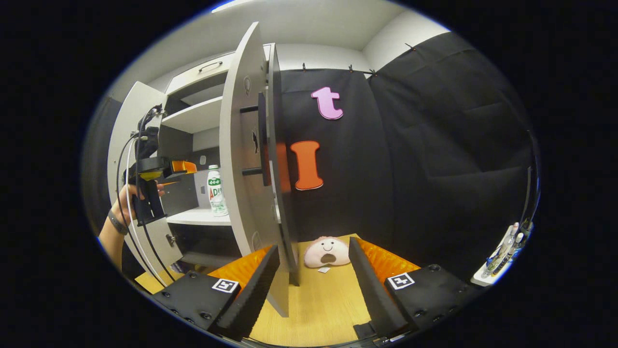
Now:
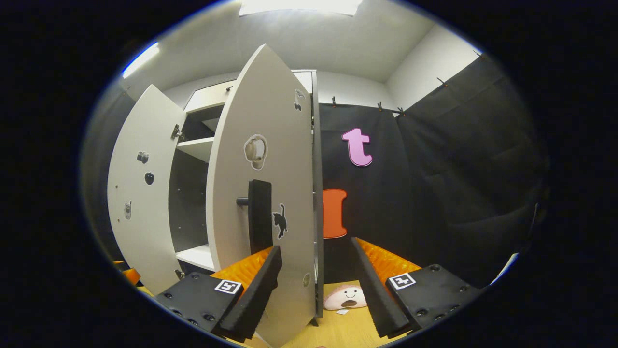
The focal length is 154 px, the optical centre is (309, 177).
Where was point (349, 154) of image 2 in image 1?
[319, 109]
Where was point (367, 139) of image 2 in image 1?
[337, 96]
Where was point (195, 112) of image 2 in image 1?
[174, 93]
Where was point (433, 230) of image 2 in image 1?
[413, 182]
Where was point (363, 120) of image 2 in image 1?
[334, 80]
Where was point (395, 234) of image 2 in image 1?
[373, 186]
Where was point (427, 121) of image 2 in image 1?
[397, 79]
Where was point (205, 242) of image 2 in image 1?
[198, 205]
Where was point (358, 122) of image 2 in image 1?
[329, 82]
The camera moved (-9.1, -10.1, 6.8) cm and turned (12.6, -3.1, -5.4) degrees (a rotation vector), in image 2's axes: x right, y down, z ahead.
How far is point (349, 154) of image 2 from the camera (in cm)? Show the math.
In image 1: (319, 109)
Lens distortion: too large to triangulate
Depth by eye ≈ 86.6 cm
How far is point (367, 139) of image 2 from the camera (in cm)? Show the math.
In image 1: (337, 96)
Lens distortion: too large to triangulate
Depth by eye ≈ 90.5 cm
